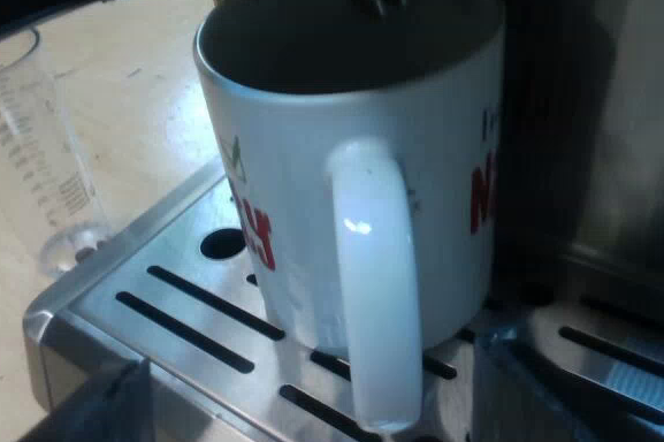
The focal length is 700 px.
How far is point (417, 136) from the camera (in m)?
0.17
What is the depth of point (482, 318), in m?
0.23
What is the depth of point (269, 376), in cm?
22.1
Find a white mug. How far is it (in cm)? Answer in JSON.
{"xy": [356, 122], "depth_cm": 15.9}
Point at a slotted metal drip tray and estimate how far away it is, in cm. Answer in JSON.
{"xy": [253, 408], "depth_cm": 21.3}
